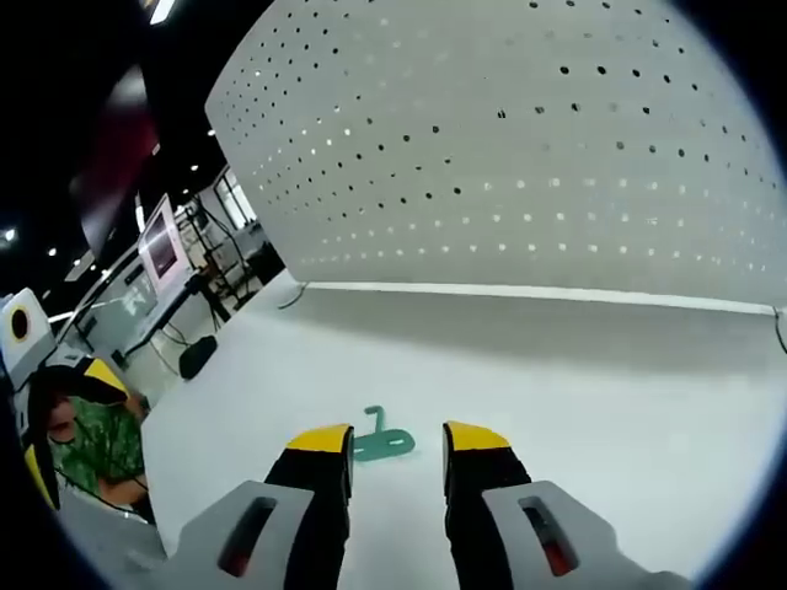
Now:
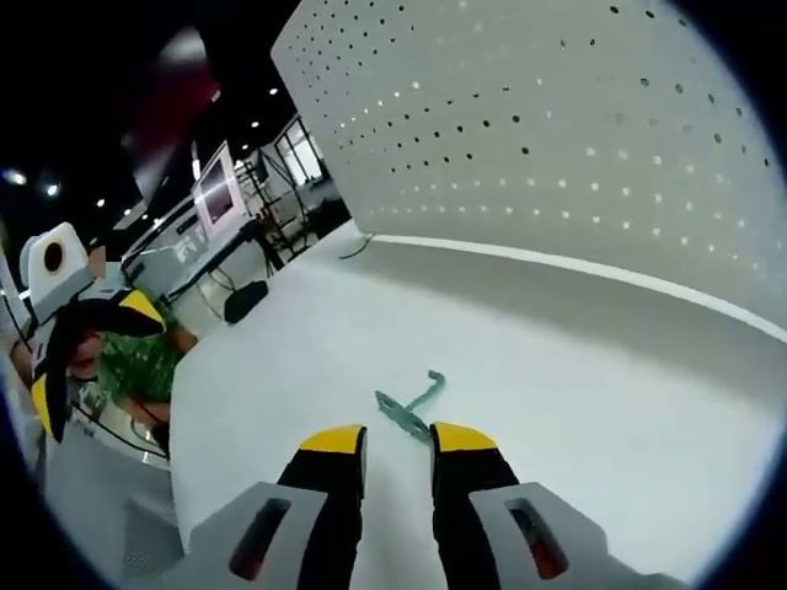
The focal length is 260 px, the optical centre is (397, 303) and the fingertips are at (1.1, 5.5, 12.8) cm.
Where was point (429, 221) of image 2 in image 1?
[362, 265]
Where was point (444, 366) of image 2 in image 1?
[388, 401]
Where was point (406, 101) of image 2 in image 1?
[335, 149]
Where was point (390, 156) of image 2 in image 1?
[319, 206]
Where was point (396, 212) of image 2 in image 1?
[329, 259]
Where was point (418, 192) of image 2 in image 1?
[350, 238]
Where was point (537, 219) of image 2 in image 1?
[473, 254]
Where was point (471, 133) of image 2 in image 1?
[403, 176]
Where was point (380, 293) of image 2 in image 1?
[319, 340]
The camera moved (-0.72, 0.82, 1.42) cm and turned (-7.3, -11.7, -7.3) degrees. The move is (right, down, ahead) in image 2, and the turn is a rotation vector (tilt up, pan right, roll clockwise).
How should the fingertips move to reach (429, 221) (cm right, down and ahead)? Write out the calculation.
Same point in image 1: (362, 265)
Lens distortion: small
Without the rotation = (362, 265) rotated by (7.3, 11.7, 7.3) degrees = (422, 230)
Parallax in y = 230 - 221 = 9 px, too small to triangulate
Depth by eye ~ 28.5 cm
Right of the camera ~ 3.6 cm
Down from the camera ~ -9.4 cm
From the fingertips = (right, down, depth) - fingertips = (3.6, -9.4, 28.5) - (1.1, 5.5, 12.8) = (2.5, -14.9, 15.7) cm
Is that point where the fingertips would close? no
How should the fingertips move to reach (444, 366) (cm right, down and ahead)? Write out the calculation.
Same point in image 1: (388, 401)
Lens distortion: too large to triangulate
Depth by eye ~ 16.8 cm
Right of the camera = (x - centre x) * depth / focal length = (444 - 397) * 16.8 / 260 = 3.0 cm
Down from the camera = (y - centre y) * depth / focal length = (366 - 303) * 16.8 / 260 = 4.1 cm
From the fingertips = (right, down, depth) - fingertips = (3.0, 4.1, 16.8) - (1.1, 5.5, 12.8) = (1.9, -1.4, 4.0) cm
Is that point where the fingertips would close? no
